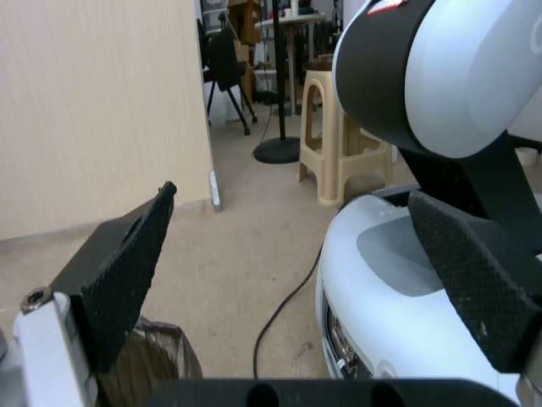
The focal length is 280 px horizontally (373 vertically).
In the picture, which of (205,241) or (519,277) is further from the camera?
(205,241)

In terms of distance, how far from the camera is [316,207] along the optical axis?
1.16 m

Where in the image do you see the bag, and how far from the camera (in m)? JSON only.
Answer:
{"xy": [152, 355], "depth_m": 0.318}

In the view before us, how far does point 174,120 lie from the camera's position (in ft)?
3.88

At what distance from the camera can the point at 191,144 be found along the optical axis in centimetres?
122.2

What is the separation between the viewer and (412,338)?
332 millimetres

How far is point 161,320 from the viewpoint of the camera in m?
0.73

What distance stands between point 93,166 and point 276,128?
4.935ft

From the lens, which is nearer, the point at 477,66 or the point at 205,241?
the point at 477,66

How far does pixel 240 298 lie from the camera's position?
0.77 meters

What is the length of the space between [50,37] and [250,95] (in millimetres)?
2443

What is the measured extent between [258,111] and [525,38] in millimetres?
2919

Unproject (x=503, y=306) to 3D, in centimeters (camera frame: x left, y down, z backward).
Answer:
(-6.6, 2.2, -7.7)

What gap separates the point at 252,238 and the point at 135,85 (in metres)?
0.68

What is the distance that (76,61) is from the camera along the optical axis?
1044 millimetres

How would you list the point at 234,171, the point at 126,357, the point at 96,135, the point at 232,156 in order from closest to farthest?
the point at 126,357, the point at 96,135, the point at 234,171, the point at 232,156

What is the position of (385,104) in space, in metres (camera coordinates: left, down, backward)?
(-0.129, -0.085, -0.312)

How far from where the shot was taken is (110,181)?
3.869ft
